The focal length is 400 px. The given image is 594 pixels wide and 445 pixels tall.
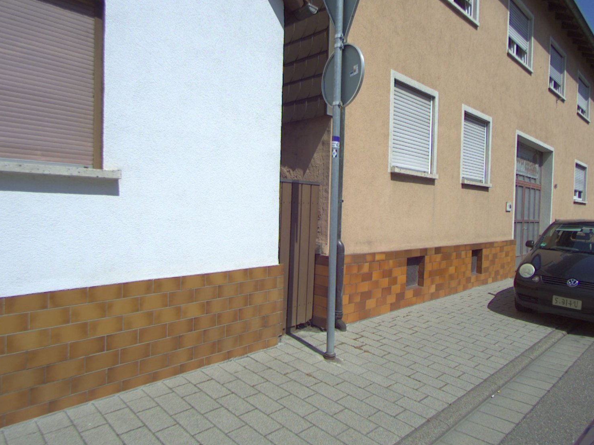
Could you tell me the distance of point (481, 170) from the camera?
8.11m

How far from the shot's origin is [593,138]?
15350 millimetres

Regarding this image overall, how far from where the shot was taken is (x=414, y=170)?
6011 mm

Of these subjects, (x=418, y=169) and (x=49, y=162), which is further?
(x=418, y=169)

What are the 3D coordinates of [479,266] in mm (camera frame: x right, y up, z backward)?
(3709, -862, -8116)

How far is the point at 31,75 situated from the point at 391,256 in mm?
4547

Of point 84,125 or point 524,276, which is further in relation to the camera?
point 524,276

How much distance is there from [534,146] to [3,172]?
12.3 m

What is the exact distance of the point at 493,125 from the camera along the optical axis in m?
8.23

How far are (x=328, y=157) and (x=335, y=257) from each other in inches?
53.2

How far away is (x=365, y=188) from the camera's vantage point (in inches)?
209

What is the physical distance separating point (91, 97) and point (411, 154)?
15.2ft

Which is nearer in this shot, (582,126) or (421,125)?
(421,125)

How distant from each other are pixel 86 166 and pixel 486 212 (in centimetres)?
762

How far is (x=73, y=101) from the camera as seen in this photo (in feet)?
9.27

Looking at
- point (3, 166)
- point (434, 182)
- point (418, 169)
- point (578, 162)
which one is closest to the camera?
point (3, 166)

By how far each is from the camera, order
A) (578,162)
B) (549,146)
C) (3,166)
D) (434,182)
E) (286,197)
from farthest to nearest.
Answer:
(578,162) → (549,146) → (434,182) → (286,197) → (3,166)

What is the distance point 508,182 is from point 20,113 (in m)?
9.21

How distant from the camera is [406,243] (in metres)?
6.07

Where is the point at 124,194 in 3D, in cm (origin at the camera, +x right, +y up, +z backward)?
(-132, 21, -304)

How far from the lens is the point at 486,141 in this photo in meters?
8.21

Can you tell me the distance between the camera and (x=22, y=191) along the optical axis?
8.46ft

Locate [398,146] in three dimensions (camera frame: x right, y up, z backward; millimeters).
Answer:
(1516, 1088, -5915)
